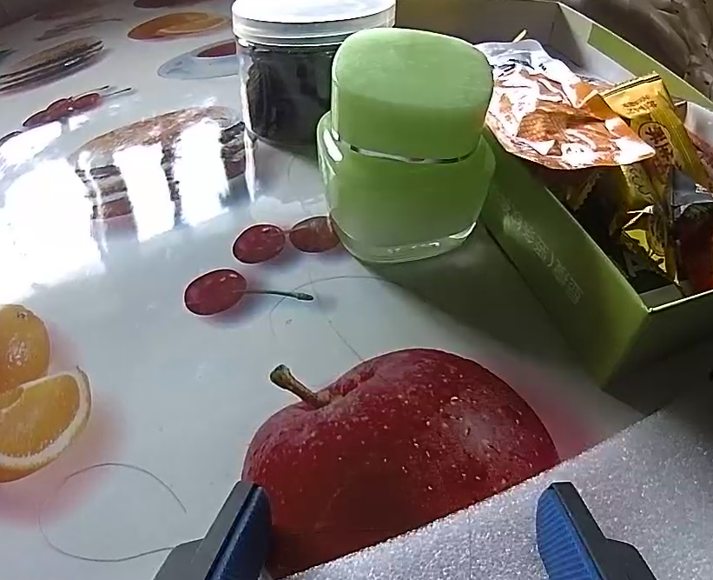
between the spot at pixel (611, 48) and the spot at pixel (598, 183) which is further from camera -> It's the spot at pixel (611, 48).
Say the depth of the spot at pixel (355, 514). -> It's roughly 12.2 cm from the lens.
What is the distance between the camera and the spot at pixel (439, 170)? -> It's about 15.2 cm away.
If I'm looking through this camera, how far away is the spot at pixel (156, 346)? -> 15.5 cm, roughly.
